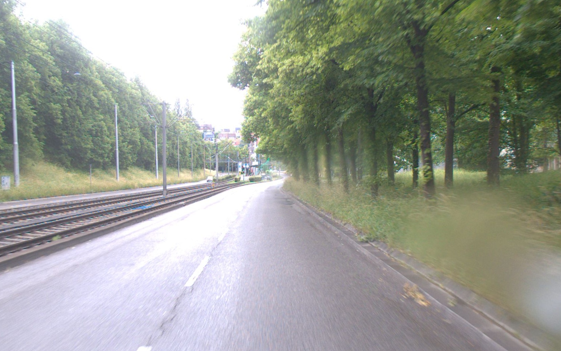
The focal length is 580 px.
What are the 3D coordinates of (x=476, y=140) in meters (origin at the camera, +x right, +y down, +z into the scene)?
(11.96, -2.03, 35.51)

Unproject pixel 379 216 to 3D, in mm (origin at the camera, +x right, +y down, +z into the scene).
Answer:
(2434, 960, 14238)

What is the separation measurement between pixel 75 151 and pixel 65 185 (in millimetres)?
12597

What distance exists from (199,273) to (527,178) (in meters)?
19.9

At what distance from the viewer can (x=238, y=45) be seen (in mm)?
20518

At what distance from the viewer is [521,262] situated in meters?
6.14

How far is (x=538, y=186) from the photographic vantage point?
23.5 m

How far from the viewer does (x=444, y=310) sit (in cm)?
675

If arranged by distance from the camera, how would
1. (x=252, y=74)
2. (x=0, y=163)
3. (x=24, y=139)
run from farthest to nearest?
(x=24, y=139) > (x=0, y=163) > (x=252, y=74)

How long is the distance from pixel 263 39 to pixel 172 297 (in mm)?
6699

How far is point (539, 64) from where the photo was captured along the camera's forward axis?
20053 millimetres

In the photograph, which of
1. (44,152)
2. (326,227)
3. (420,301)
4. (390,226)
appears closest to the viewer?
(420,301)

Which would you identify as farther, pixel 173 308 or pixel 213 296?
pixel 213 296

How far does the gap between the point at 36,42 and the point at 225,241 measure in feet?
181

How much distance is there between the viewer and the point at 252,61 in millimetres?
23562

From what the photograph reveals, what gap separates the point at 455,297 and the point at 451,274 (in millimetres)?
953

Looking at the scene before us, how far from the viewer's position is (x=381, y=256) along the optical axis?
10671 mm

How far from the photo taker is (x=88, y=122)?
67833 mm

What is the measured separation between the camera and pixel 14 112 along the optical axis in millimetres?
46143

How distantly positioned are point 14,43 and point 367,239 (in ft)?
156

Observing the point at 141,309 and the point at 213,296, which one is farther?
the point at 213,296

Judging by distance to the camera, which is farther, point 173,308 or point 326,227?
point 326,227

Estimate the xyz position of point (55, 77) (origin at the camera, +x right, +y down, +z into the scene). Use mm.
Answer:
(-23552, -9766, 60984)
